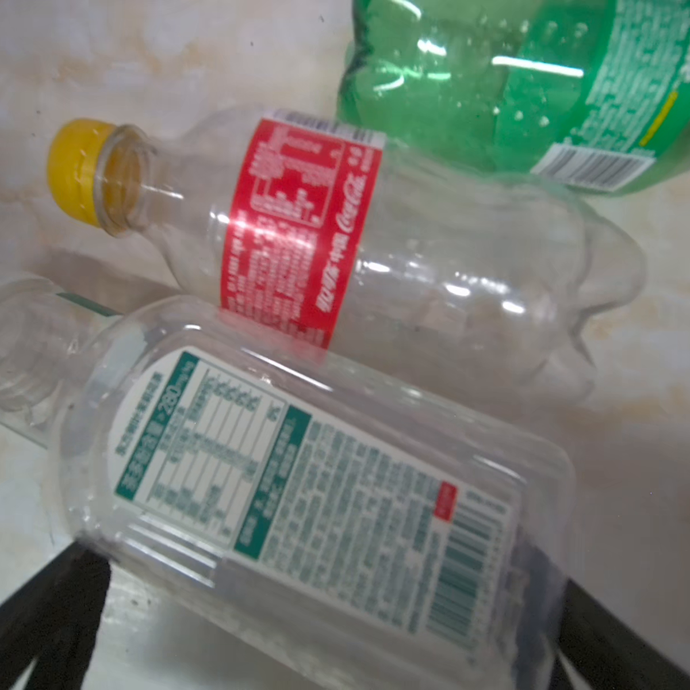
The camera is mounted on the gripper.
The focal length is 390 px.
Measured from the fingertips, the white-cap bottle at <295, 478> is 3.0 centimetres away.
